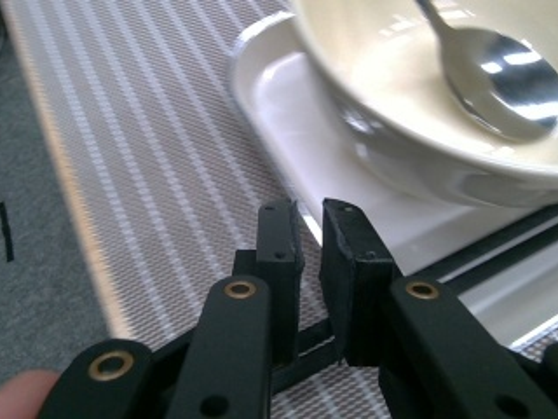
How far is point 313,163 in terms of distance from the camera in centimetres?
15.6

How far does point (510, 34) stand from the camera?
0.146m

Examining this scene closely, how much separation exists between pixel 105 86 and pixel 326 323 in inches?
5.95

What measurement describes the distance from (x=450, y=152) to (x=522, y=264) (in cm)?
8.1

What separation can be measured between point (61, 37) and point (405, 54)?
6.83 inches

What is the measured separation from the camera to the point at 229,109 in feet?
0.559

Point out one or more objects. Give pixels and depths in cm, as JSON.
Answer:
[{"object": "striped mat", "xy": [149, 131], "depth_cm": 17.0}, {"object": "spoon", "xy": [504, 79], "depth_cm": 12.6}, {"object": "cream bowl", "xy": [429, 105], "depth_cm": 14.8}, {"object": "small white plate", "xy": [288, 114], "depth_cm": 16.6}]

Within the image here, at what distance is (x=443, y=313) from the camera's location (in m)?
0.064

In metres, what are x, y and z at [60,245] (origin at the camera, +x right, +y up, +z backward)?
(-0.508, -0.083, -0.867)

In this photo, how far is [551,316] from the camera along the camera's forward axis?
128 mm

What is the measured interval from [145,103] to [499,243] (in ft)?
0.523

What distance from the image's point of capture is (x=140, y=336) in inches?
5.40

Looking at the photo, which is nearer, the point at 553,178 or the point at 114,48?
the point at 553,178

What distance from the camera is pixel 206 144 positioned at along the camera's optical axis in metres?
0.165

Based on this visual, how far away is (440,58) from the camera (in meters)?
0.136

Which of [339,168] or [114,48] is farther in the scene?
[114,48]

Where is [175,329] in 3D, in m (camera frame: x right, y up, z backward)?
(-0.038, -0.044, -0.137)

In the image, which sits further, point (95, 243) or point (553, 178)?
point (95, 243)
